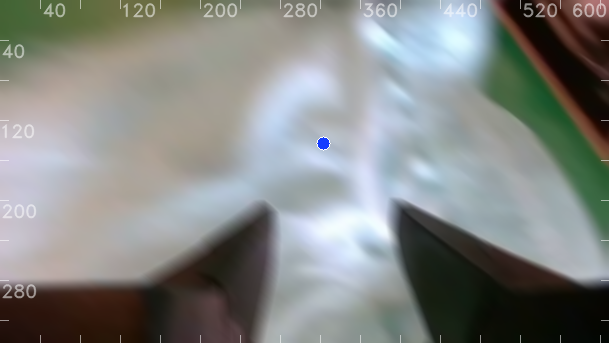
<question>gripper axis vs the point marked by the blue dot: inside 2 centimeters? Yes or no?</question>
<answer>Yes.</answer>
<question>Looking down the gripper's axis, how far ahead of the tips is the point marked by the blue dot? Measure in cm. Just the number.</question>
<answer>8.2</answer>
